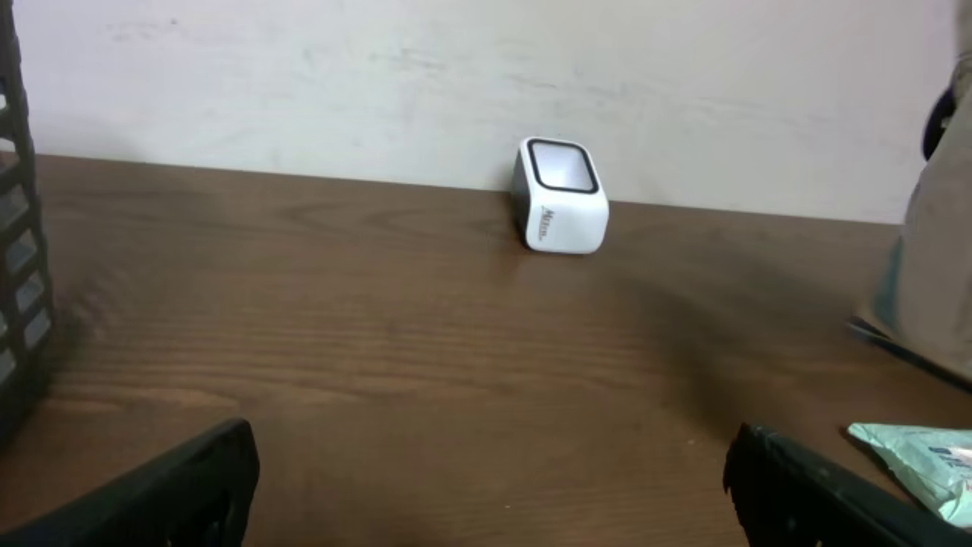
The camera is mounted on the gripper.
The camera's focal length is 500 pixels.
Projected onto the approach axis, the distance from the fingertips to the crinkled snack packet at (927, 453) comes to 18.0 centimeters.
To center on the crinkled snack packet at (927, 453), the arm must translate right.
